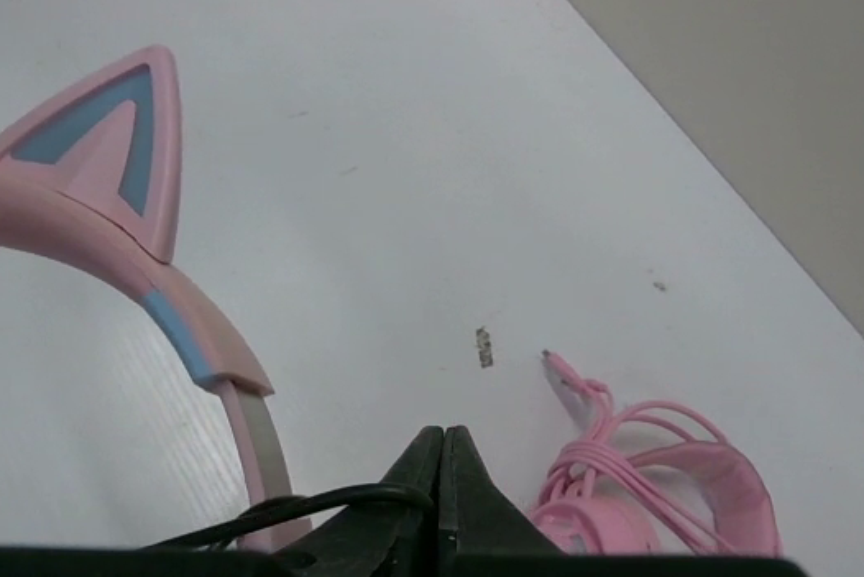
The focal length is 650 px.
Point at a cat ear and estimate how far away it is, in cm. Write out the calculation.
Position in the image: (99, 143)
Edges: (74, 199), (149, 48)
Apparent span = √((149 − 74)² + (199 − 48)²) = 169 px
Actual span ≈ 3.9 cm
Depth = focal length × actual span ÷ apparent span = 650 × 3.9 ÷ 169 = 15.0 cm
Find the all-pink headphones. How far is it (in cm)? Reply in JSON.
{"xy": [583, 518], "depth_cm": 34.0}
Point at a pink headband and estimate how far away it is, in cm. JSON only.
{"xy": [78, 188], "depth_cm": 14.0}
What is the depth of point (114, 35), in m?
0.493
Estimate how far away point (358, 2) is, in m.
0.573
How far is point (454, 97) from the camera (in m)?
0.556
